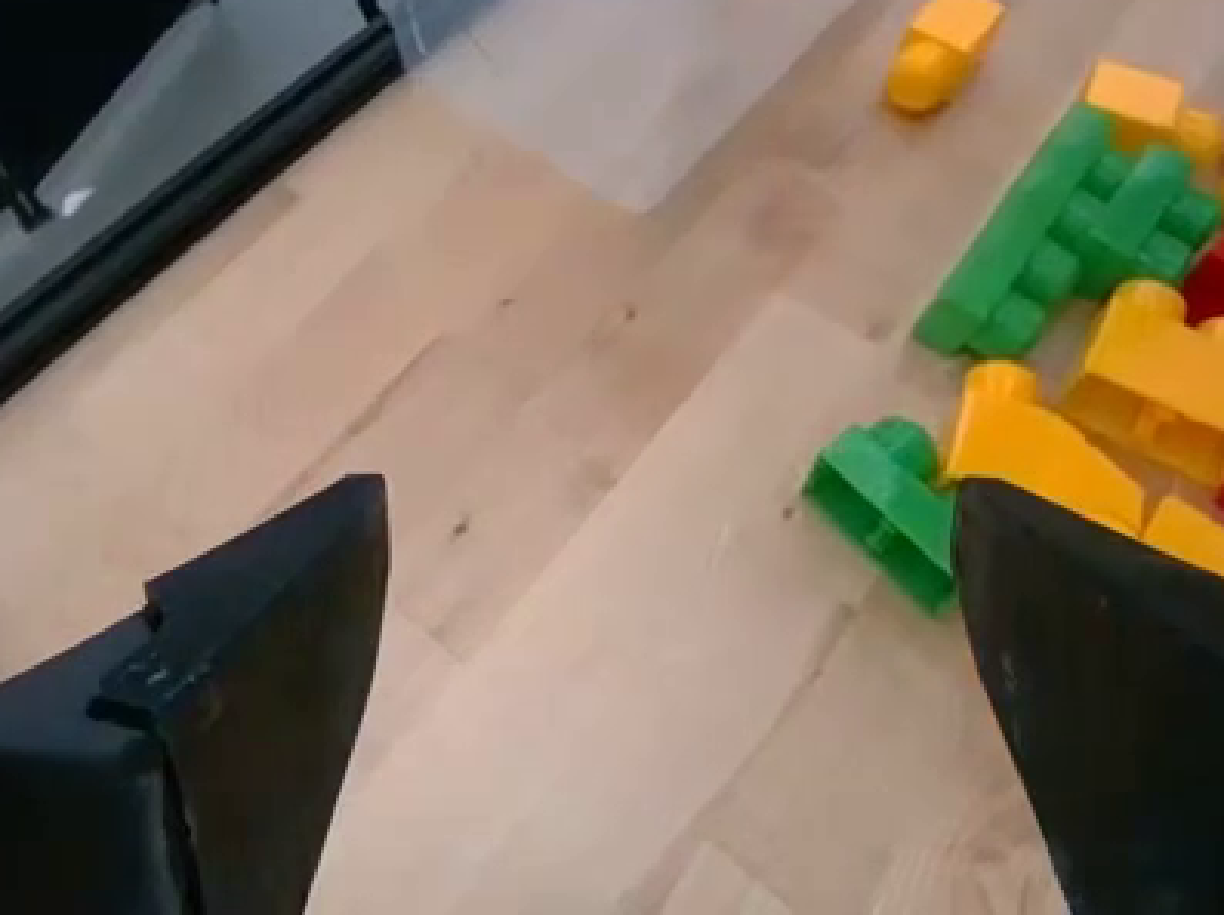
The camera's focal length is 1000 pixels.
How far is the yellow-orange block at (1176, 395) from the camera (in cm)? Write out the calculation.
Real size ≈ 5.4 cm
Endpoints: (1149, 455), (1211, 321)
Size in the image = √((1211 − 1149)² + (455 − 321)²) = 148 px
Distance = focal length × real size ÷ size in the image = 1000 × 5.4 ÷ 148 = 36.5 cm
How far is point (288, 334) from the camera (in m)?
0.405
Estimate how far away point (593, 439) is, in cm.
37.6
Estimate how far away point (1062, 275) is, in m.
0.377
